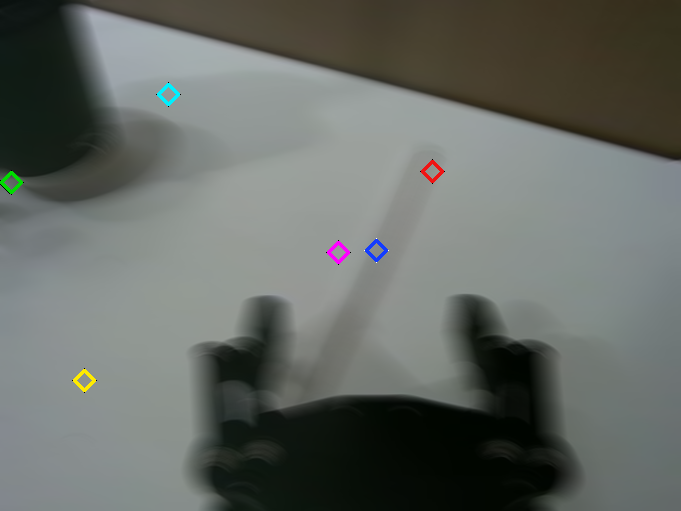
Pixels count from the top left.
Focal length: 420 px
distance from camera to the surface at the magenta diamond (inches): 9.1
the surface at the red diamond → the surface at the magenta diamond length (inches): 3.4
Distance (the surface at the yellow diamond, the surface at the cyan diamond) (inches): 8.4
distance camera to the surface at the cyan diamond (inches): 12.0
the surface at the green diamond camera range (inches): 9.5
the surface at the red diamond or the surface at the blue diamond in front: surface at the blue diamond
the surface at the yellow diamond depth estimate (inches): 7.1
